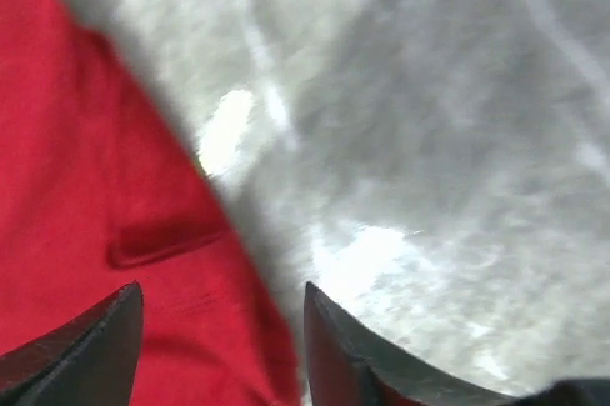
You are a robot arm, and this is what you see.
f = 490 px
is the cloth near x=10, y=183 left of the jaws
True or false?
True
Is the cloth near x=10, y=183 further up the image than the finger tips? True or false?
True.
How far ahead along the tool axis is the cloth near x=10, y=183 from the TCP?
6.9cm forward.
